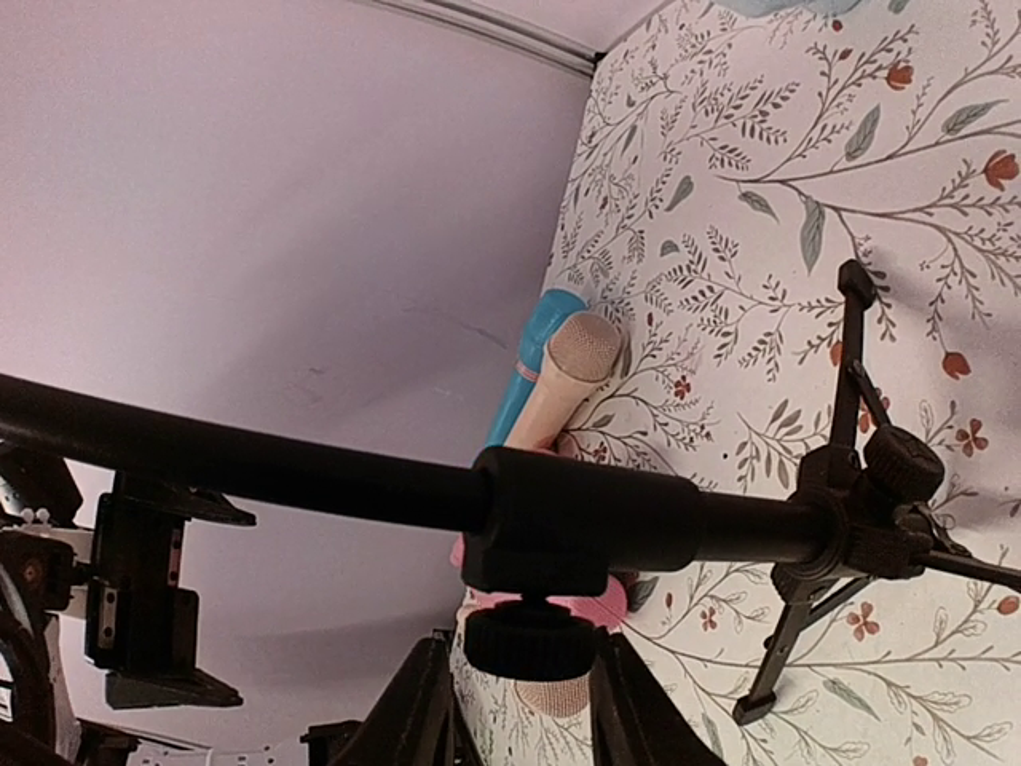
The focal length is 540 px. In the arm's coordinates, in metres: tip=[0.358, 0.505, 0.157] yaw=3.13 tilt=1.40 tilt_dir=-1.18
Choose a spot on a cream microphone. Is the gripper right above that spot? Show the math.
Cream microphone: at (583, 350)
Going straight down, the gripper lands at: (909, 633)
Offset right in the image ≈ -0.122 m
Offset up in the image ≈ 0.219 m
Image right, in the arm's axes = (cos(yaw), sin(yaw)) = (cos(3.13), sin(3.13)) = (-1.000, 0.012)
Image up, in the arm's axes = (-sin(yaw), cos(yaw)) = (-0.012, -1.000)
Move = offset right · image right + offset up · image up = -0.122 · (-1.000, 0.012) + 0.219 · (-0.012, -1.000) = (0.119, -0.220) m
Goal = tip + move = (0.358, 0.505) + (0.119, -0.220) = (0.477, 0.285) m
Length of the move = √(0.119² + (-0.220)²) = 0.250 m
Lined up (within 0.02 m)? 0.250 ≥ 0.02, so no
